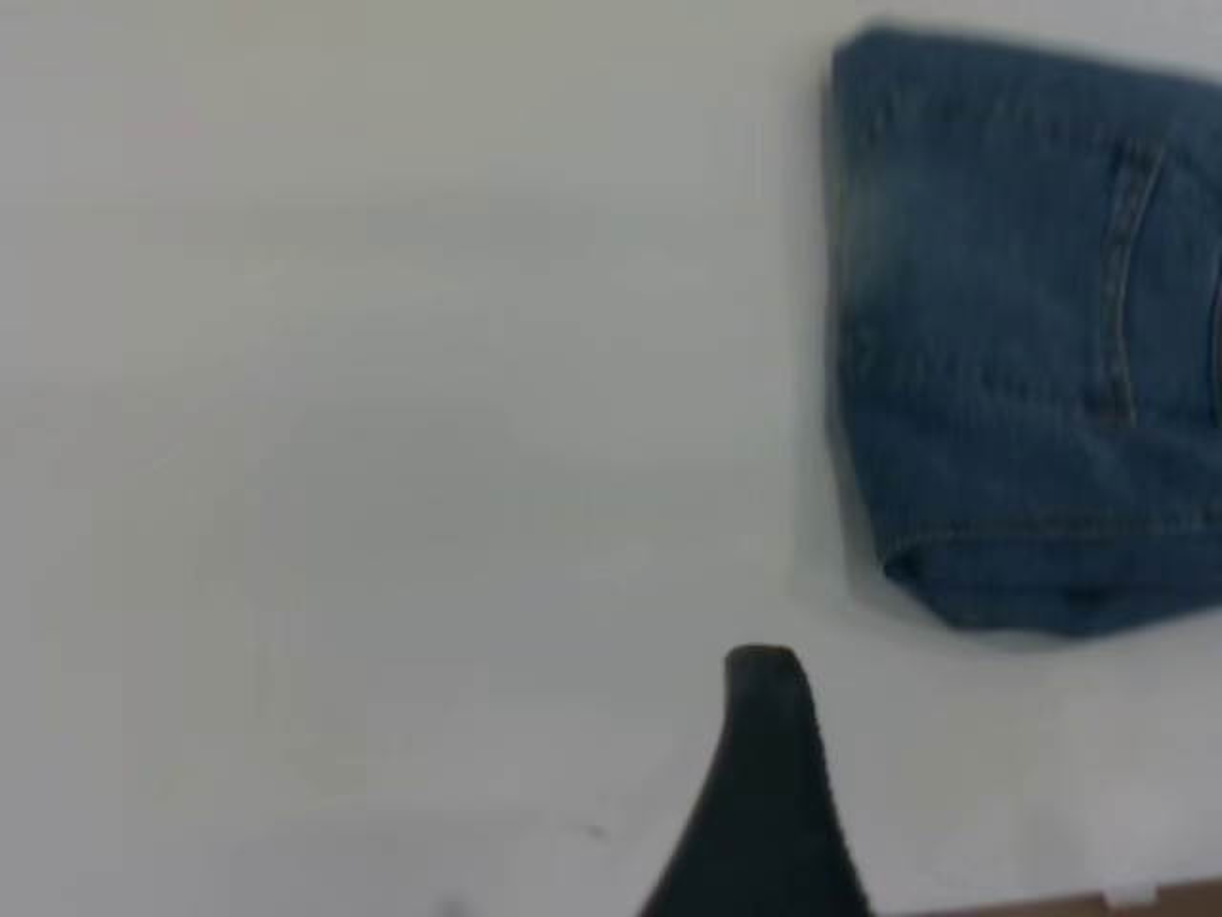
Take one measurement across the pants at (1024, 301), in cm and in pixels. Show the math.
Actual span ≈ 23.4 cm
Edge pixels: (1024, 48), (1024, 629)
Span in pixels = 629 − 48 = 581 px
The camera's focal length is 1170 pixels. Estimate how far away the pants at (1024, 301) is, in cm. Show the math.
Distance from the camera = focal length × actual span ÷ span in pixels = 1170 × 23.4 ÷ 581 = 47.1 cm
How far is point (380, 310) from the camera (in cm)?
44.1
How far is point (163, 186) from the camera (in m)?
0.443
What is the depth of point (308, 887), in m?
0.371
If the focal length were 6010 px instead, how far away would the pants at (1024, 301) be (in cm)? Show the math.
Distance from the camera = focal length × actual span ÷ span in pixels = 6010 × 23.4 ÷ 581 = 242.1 cm
